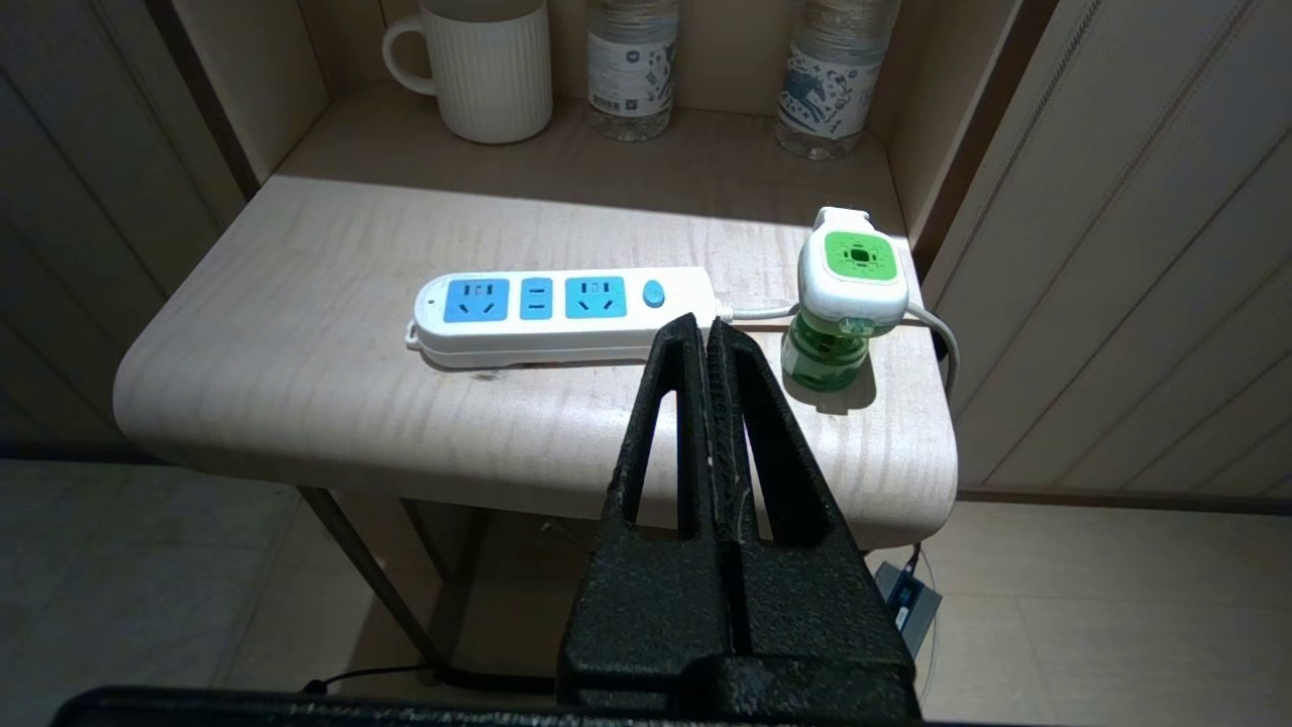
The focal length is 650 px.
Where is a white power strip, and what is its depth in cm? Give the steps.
Location: (561, 312)
Edge pixels: (561, 271), (564, 363)
Size in the image = sqrt((564 - 561)^2 + (363 - 271)^2) = 92 px
Actual size ≈ 5.6 cm
Distance from the camera = focal length * actual size / size in the image = 650 * 5.6 / 92 = 39.6 cm
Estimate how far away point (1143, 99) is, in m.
0.582
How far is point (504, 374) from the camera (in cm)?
37.9
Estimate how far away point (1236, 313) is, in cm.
77.9
